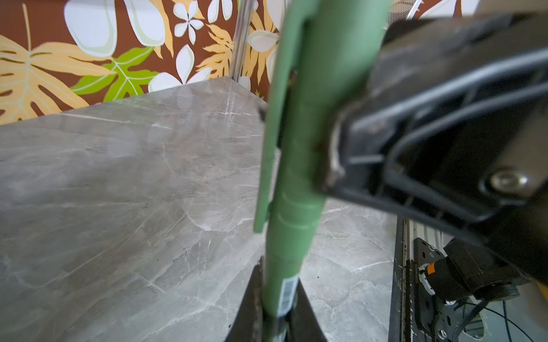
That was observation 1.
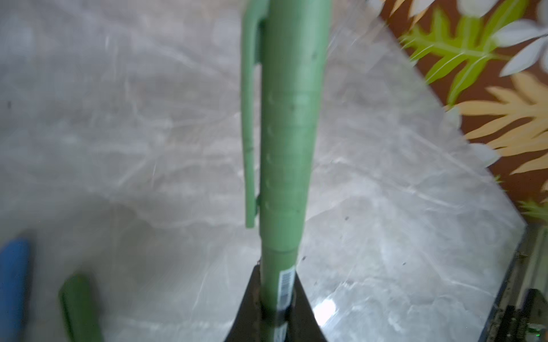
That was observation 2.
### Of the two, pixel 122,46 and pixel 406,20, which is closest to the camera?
Pixel 122,46.

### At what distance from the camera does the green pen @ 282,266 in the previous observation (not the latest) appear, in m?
0.058 meters.

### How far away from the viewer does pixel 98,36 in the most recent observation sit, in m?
0.224 meters.

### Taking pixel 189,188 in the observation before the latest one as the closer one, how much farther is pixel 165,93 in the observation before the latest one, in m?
0.168 meters.

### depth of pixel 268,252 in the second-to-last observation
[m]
0.058 meters.

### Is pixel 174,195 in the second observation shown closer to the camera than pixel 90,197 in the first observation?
Yes.

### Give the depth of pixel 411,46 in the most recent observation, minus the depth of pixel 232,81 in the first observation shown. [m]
-0.156 meters.

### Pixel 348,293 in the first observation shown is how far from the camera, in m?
0.331 meters.

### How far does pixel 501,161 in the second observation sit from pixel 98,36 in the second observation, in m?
0.813 meters.

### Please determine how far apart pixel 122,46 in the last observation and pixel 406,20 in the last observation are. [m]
0.688 meters.

